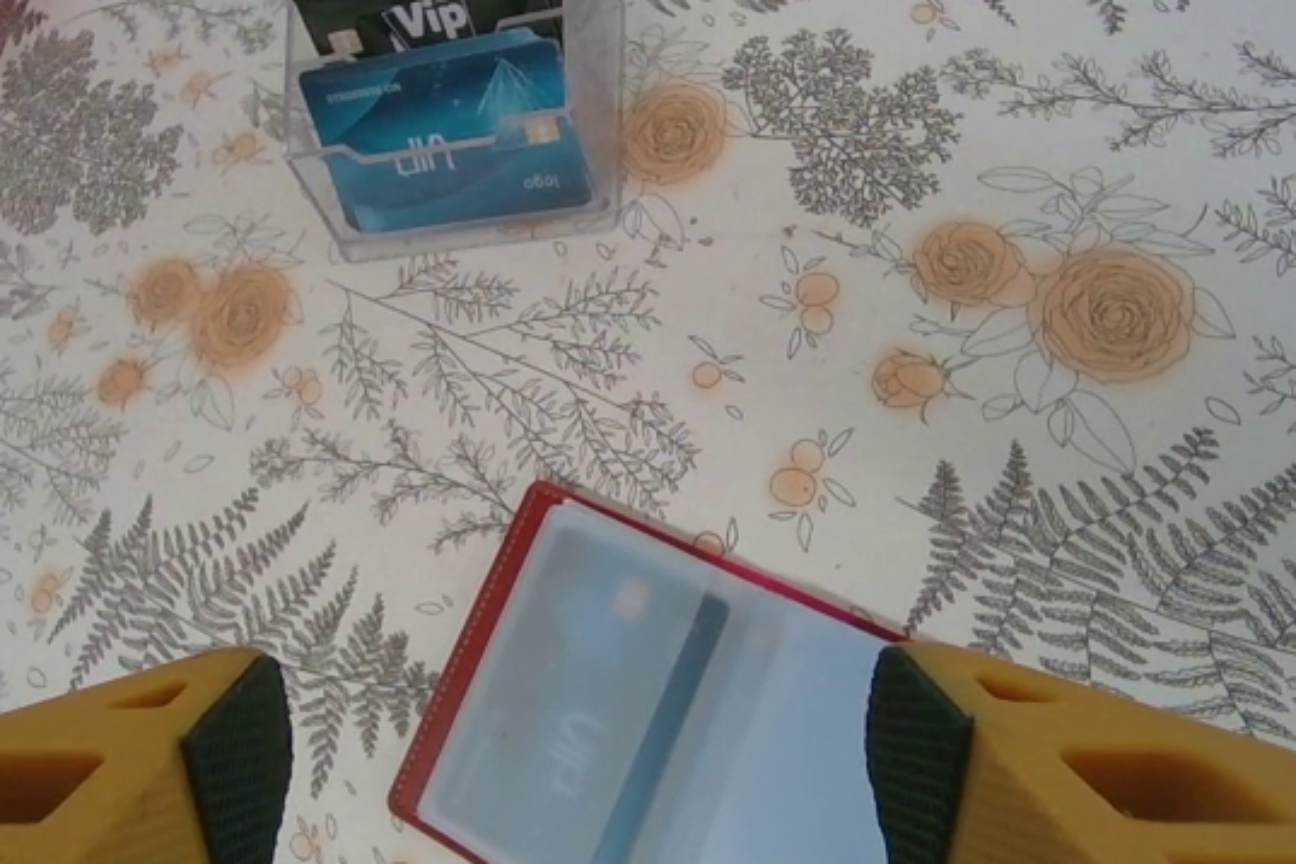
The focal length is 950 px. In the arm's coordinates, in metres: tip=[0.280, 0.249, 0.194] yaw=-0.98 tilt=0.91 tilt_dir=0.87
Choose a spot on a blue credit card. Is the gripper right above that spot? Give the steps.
Blue credit card: at (483, 95)
Spot straight below the gripper: (801, 725)
Gap right in the picture ~ -0.077 m
Gap up in the picture ~ 0.188 m
Picture right, in the arm's axes = (cos(yaw), sin(yaw)) = (cos(-0.98), sin(-0.98)) = (0.557, -0.830)
Picture up, in the arm's axes = (-sin(yaw), cos(yaw)) = (0.830, 0.557)
Move = gap right * picture right + gap up * picture up = -0.077 * (0.557, -0.830) + 0.188 * (0.830, 0.557) = (0.113, 0.169) m
Goal = tip + move = (0.280, 0.249) + (0.113, 0.169) = (0.393, 0.418) m
Distance to move = sqrt(0.113**2 + 0.169**2) = 0.203 m
Lined up (within 0.02 m)? 0.203 >= 0.02, so no
